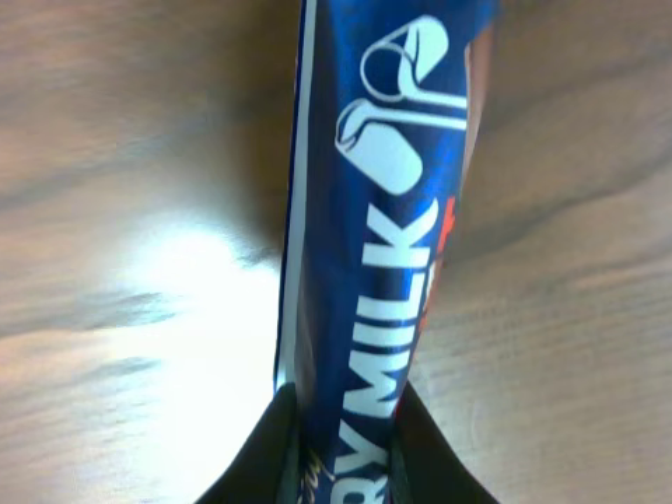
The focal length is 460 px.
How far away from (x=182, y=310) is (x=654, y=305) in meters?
0.118

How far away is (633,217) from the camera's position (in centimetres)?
10.4

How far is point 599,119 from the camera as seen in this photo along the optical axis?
95 millimetres

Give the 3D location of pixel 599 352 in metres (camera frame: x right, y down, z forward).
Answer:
(0.069, 0.026, 0.119)

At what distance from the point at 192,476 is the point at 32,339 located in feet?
0.193

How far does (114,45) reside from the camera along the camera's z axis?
87 millimetres

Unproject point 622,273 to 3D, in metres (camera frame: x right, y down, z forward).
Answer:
(0.070, 0.005, 0.110)

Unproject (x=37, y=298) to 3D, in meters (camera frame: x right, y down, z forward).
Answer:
(-0.072, 0.011, 0.108)

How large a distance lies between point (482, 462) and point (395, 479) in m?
0.086

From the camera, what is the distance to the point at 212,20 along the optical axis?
0.282 feet

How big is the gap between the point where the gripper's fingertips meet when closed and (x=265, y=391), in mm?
32

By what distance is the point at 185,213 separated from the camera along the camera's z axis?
0.331 ft

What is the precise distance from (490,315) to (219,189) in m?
0.072

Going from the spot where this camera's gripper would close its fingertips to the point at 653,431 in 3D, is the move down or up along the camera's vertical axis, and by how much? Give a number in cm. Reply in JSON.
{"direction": "down", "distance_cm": 1.8}

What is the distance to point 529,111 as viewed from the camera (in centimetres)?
9.4

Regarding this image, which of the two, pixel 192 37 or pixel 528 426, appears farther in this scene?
pixel 528 426

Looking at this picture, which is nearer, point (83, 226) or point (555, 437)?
point (83, 226)

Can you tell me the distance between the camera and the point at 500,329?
115 millimetres

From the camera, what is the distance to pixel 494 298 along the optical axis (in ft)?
0.367

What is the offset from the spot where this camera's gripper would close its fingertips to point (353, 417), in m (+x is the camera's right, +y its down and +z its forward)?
(0.003, -0.010, -0.029)

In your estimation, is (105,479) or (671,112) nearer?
(671,112)

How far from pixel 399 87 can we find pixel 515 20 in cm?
5.2

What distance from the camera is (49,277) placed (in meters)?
0.106

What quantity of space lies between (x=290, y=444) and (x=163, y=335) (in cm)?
5.7

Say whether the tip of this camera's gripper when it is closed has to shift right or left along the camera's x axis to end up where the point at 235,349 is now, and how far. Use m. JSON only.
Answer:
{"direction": "left", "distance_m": 0.025}
